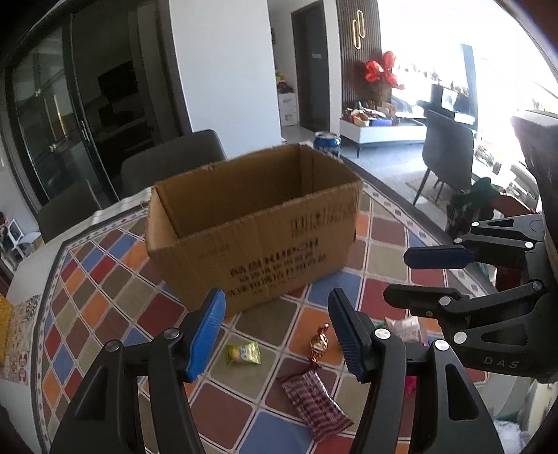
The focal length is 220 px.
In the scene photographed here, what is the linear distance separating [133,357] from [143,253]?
1.266ft

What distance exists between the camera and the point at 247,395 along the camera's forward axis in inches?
7.77

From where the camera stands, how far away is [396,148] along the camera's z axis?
2426 mm

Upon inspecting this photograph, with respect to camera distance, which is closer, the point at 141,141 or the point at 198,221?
the point at 198,221

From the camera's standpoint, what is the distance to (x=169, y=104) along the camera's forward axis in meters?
1.096

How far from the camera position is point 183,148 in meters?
0.619

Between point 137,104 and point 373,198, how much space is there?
348.7 cm

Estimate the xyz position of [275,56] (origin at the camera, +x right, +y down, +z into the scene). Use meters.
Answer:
(-0.020, -3.302, 2.880)

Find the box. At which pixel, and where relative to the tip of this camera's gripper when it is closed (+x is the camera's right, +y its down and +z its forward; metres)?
(251, 224), offset (-0.021, -0.047, 0.052)

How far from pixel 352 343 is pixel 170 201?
29.0 cm

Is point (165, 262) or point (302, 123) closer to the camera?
point (165, 262)

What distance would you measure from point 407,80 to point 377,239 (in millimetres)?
3173

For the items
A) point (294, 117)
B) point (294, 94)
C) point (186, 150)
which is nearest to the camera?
point (186, 150)

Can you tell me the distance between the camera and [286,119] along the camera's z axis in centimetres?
322.7

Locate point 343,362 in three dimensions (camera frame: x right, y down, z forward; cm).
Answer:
(8.0, 14.9, 21.6)

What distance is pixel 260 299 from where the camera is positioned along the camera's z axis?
10.69 inches

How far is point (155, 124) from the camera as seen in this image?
48.09 inches

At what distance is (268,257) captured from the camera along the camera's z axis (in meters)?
0.221
